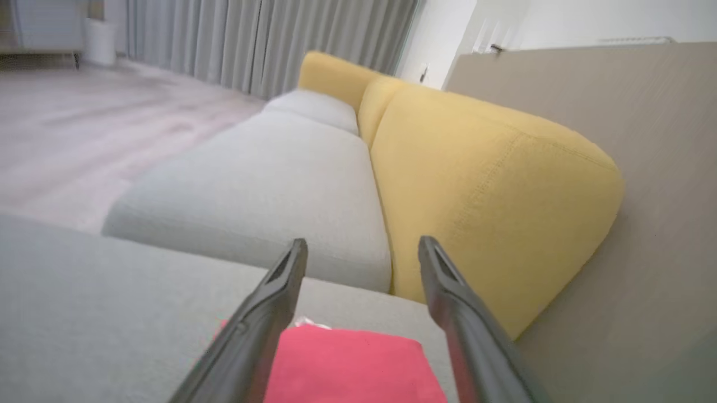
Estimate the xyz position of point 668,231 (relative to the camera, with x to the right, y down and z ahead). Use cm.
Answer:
(50.1, 1.3, 42.1)

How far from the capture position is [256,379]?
0.07 meters

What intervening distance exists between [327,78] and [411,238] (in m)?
2.28

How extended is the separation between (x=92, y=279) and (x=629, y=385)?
0.76 meters

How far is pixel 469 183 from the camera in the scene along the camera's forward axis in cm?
46.3

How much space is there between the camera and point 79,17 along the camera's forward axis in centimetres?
192.6

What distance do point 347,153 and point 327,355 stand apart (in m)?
0.92

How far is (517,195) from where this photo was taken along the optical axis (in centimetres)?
43.4

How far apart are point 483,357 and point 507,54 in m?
1.27

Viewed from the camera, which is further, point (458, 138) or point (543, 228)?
point (458, 138)

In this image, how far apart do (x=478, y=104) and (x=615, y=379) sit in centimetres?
59.5

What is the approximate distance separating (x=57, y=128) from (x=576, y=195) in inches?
79.05

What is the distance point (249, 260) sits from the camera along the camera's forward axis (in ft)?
1.64

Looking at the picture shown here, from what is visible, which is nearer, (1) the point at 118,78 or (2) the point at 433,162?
(2) the point at 433,162

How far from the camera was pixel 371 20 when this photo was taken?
2.93 meters

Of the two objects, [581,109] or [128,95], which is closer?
[581,109]

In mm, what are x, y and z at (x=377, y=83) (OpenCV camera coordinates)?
(128, -946, 1852)

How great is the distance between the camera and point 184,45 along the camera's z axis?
9.653 ft

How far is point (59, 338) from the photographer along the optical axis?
0.22 meters

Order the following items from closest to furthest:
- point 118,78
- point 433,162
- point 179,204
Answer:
point 179,204 → point 433,162 → point 118,78

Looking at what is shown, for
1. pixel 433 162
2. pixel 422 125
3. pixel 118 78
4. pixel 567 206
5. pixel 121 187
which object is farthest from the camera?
pixel 118 78

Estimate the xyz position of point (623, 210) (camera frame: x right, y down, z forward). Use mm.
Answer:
(494, -24, 497)

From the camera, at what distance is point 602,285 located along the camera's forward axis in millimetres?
497
